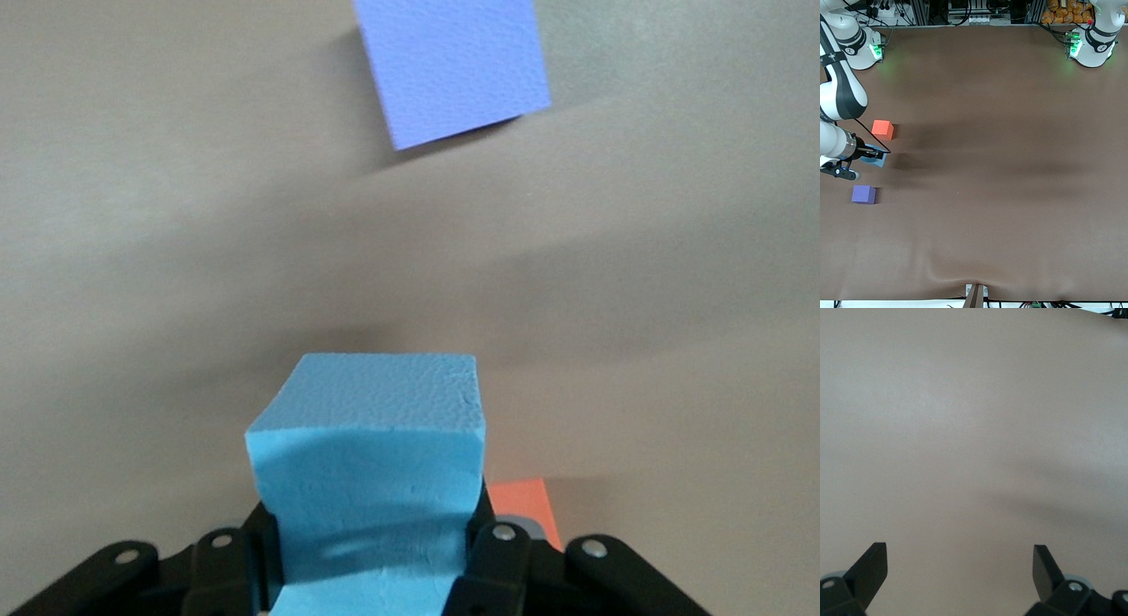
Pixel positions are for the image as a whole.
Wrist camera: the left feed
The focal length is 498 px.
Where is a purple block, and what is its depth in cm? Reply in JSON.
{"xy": [451, 61], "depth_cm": 17.7}
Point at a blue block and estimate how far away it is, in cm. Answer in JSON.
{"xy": [368, 486], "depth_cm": 11.8}
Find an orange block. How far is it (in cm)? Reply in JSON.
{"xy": [527, 504], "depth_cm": 29.2}
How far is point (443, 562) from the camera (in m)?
0.12
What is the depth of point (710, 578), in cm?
32.8
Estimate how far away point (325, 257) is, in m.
0.27
